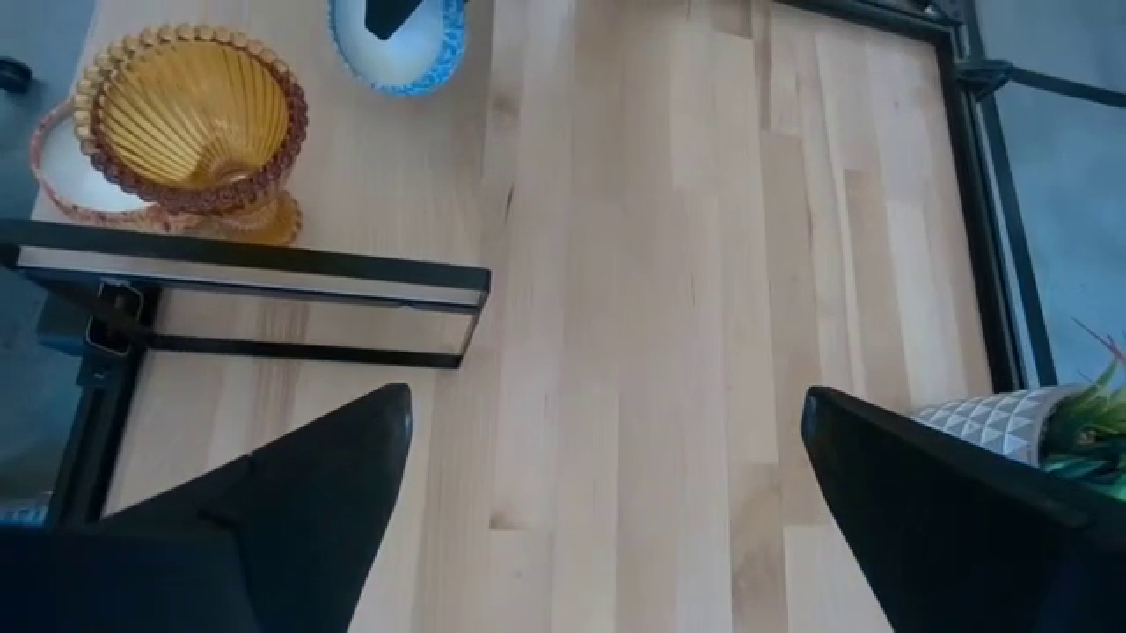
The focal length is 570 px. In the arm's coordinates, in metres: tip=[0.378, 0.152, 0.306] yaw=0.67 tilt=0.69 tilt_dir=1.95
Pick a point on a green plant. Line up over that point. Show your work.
Green plant: at (1084, 436)
Spot straight below the gripper: (474, 468)
Gap right in the picture ~ 0.395 m
Gap up in the picture ~ 0.017 m
Picture right, in the arm's axes = (cos(yaw), sin(yaw)) = (cos(0.67), sin(0.67)) = (0.784, 0.621)
Picture up, in the arm's axes = (-sin(yaw), cos(yaw)) = (-0.621, 0.784)
Move = gap right * picture right + gap up * picture up = 0.395 * (0.784, 0.621) + 0.017 * (-0.621, 0.784) = (0.299, 0.259) m
New position = tip + move = (0.378, 0.152) + (0.299, 0.259) = (0.677, 0.411) m
Distance to move = sqrt(0.299**2 + 0.259**2) = 0.396 m
Lined up before the move (within 0.02 m)? 0.396 >= 0.02, so no
